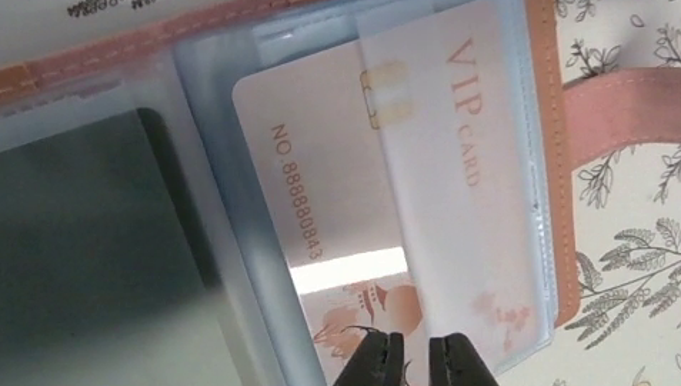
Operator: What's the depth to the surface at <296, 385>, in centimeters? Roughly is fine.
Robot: 13 cm
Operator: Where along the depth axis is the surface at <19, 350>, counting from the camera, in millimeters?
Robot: 101 mm
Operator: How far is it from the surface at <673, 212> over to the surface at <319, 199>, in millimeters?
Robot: 125 mm
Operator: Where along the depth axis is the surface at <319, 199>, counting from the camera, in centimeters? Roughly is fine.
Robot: 11 cm
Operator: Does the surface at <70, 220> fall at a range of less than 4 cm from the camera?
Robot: no
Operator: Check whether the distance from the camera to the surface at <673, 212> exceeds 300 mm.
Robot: no
